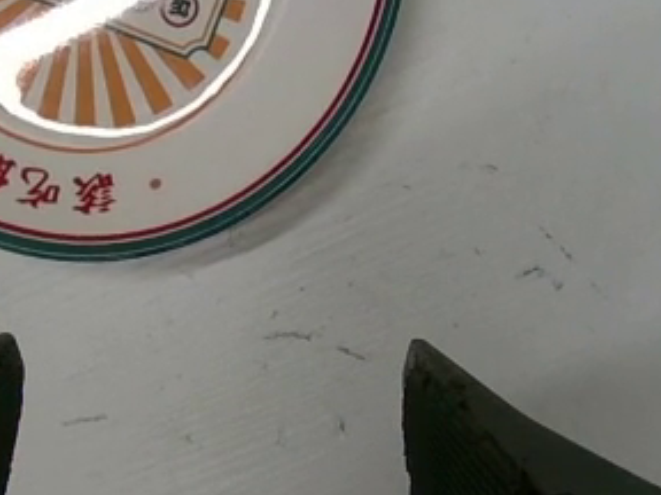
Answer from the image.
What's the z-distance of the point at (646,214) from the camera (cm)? 30 cm
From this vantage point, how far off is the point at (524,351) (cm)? 31 cm
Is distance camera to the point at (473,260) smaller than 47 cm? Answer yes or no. yes
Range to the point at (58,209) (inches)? 11 in
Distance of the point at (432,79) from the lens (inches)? 12 in
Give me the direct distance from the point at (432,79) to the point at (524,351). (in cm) 10 cm
